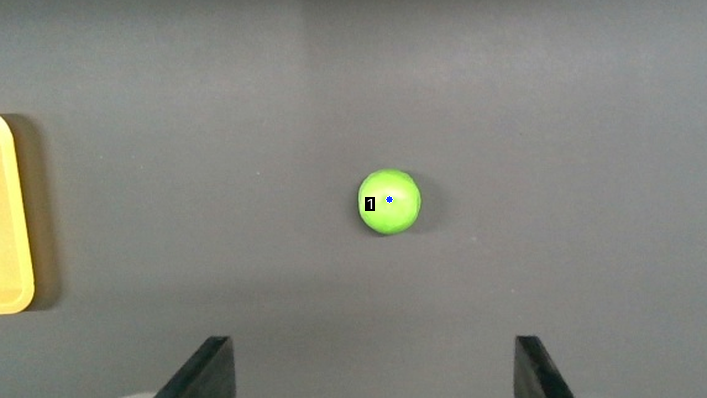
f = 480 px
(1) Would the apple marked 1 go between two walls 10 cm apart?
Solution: Yep
